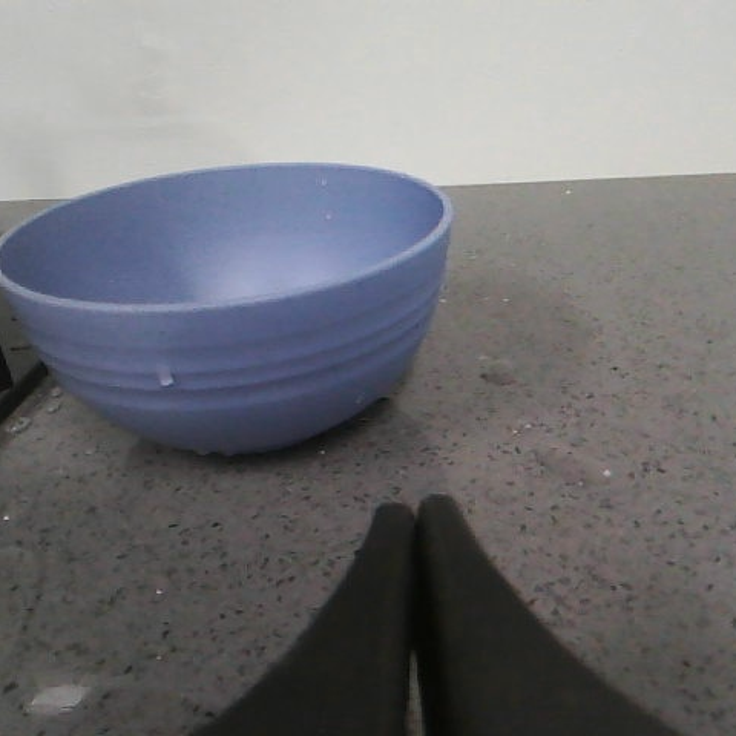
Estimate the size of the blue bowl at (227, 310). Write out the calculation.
Actual size ~ 12.0 cm
Edges: (25, 330), (437, 291)
Size in the image = sqrt((437 - 25)**2 + (330 - 291)**2) = 414 px
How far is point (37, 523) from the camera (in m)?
0.236
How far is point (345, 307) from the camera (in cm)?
20.6
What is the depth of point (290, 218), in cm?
33.0
